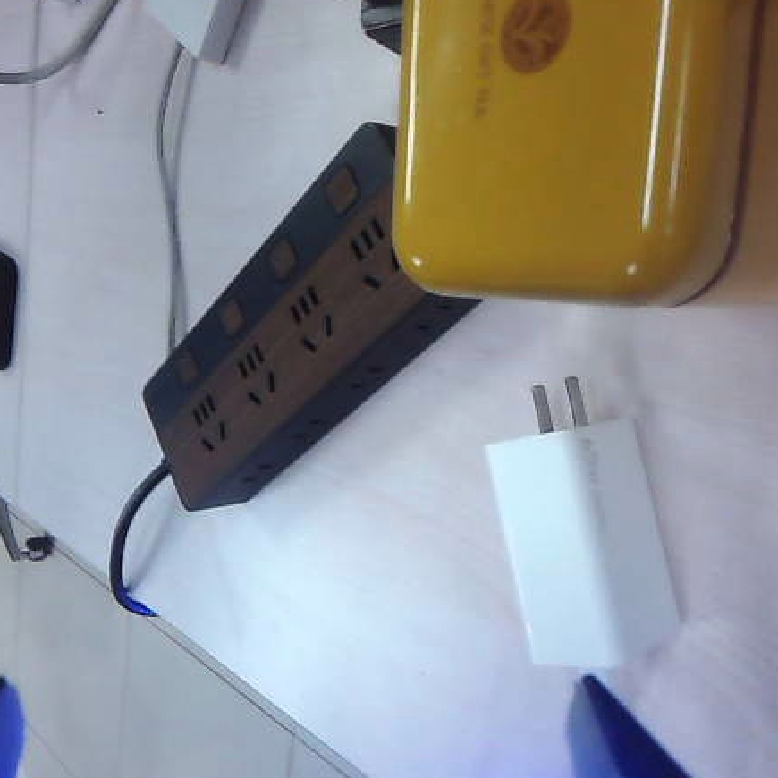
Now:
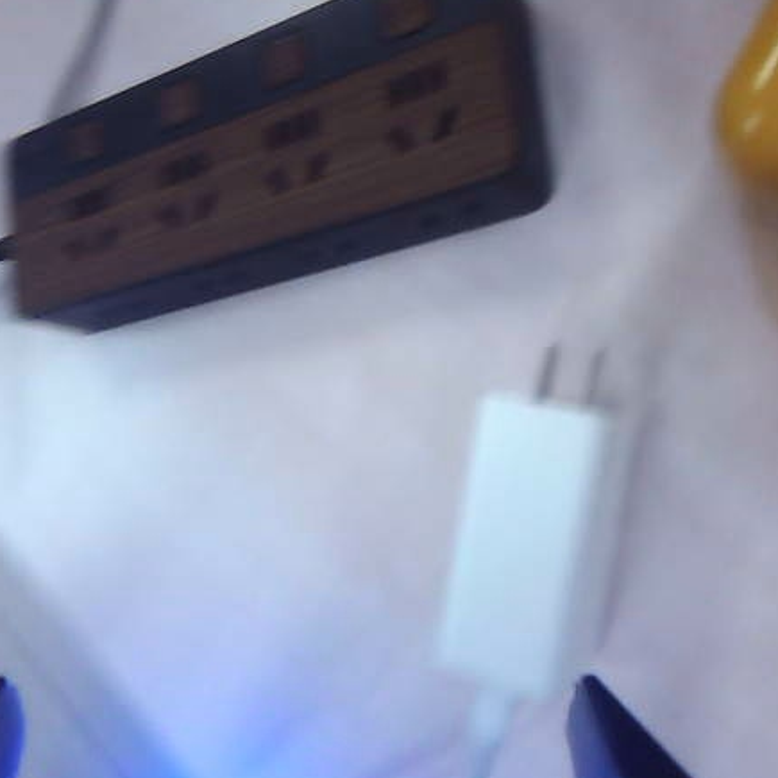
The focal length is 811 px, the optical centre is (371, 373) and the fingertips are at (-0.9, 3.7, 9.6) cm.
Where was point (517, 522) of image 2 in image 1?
[541, 535]
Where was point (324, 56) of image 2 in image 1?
[307, 244]
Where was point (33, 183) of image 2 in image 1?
[167, 411]
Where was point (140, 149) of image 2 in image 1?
[220, 358]
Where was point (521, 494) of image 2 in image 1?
[534, 512]
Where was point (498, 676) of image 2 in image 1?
[582, 664]
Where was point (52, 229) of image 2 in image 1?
[189, 438]
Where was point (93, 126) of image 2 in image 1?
[186, 359]
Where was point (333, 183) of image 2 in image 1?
[343, 329]
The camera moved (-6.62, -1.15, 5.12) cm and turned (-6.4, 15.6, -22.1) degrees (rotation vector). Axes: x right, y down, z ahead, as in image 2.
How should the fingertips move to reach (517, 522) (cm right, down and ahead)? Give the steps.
In image 1: (541, 535)
Lens distortion: small
Corrected for the turn = (541, 535) rotated by (6.4, -15.6, 22.1) degrees = (268, 452)
Shift in x = 268 - 517 = -249 px
Pixels from centre = 268 - 371 = -103 px
Depth = (focal length * move right - pixels from centre * move ahead) / shift = (811 * (-6.62) - (-103) * 5.12) / (-249) = (-5368.82 - (-527.36)) / (-249) = -4841.46 / (-249) = 19.4 cm
Right of the camera = (x - centre x) * depth / focal length = (517 - 371) * 19.4 / 811 = 3.5 cm
Down from the camera = (y - centre y) * depth / focal length = (522 - 373) * 19.4 / 811 = 3.6 cm
From the fingertips = (right, down, depth) - fingertips = (3.5, 3.6, 19.4) - (-0.9, 3.7, 9.6) = (4.4, -0.1, 9.8) cm
Is that point where the fingertips would close? no
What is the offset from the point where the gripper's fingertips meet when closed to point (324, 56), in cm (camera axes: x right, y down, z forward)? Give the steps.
In image 1: (307, 244)
Lens distortion: small
Corrected for the turn = (307, 244) rotated by (6.4, -15.6, 22.1) degrees = (153, 81)
Shift in x = 153 - 324 = -171 px
Pixels from centre = 153 - 371 = -218 px
Depth = (focal length * move right - pixels from centre * move ahead) / shift = (811 * (-6.62) - (-218) * 5.12) / (-171) = (-5368.82 - (-1116.16)) / (-171) = -4252.66 / (-171) = 24.9 cm
Right of the camera = (x - centre x) * depth / focal length = (324 - 371) * 24.9 / 811 = -1.4 cm
Down from the camera = (y - centre y) * depth / focal length = (56 - 373) * 24.9 / 811 = -9.7 cm
From the fingertips = (right, down, depth) - fingertips = (-1.4, -9.7, 24.9) - (-0.9, 3.7, 9.6) = (-0.5, -13.4, 15.3) cm
Is that point where the fingertips would close? no
